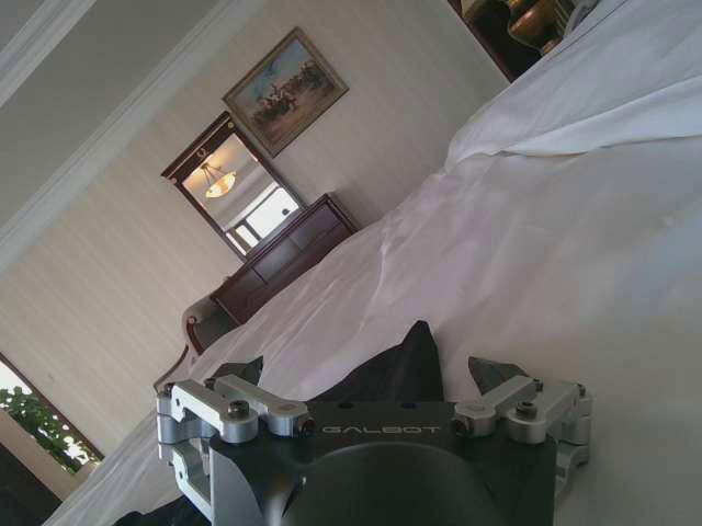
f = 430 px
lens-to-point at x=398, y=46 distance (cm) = 320
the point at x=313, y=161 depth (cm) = 340
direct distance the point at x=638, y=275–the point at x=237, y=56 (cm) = 364
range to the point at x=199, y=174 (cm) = 343
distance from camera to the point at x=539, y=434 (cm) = 11
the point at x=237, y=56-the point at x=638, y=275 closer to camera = point at x=638, y=275
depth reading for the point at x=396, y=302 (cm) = 39
